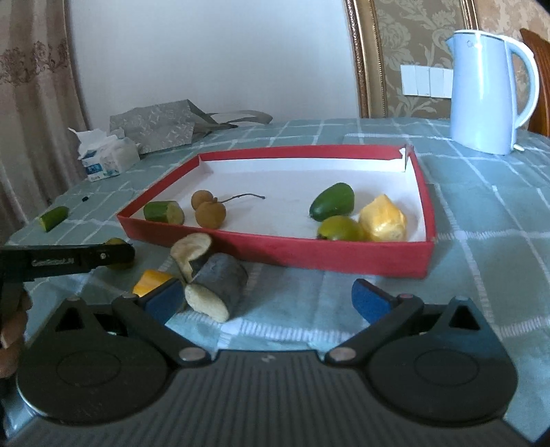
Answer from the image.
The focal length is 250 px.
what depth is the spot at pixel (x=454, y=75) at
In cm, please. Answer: 34.6
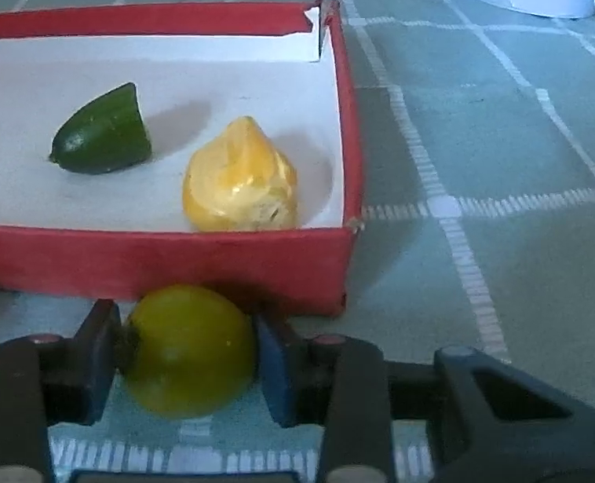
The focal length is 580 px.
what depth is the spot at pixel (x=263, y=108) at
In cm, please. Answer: 27.9
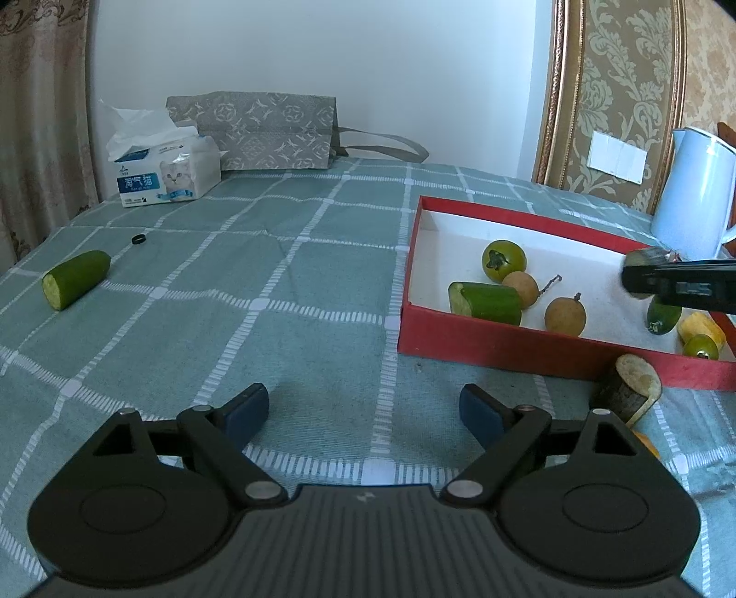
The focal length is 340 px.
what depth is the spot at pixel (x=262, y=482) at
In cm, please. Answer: 6.2
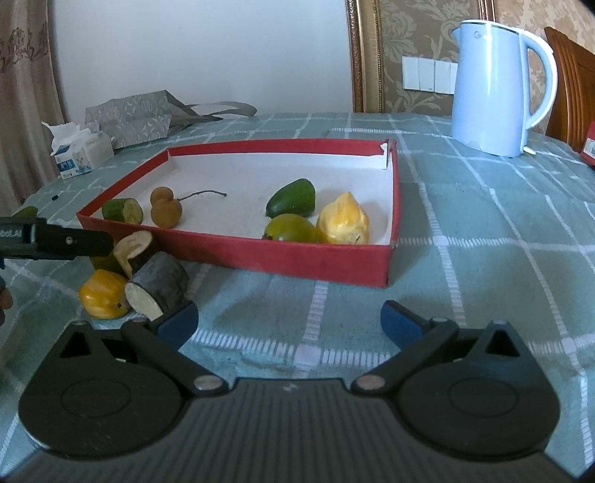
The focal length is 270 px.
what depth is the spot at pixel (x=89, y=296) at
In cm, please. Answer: 15.5
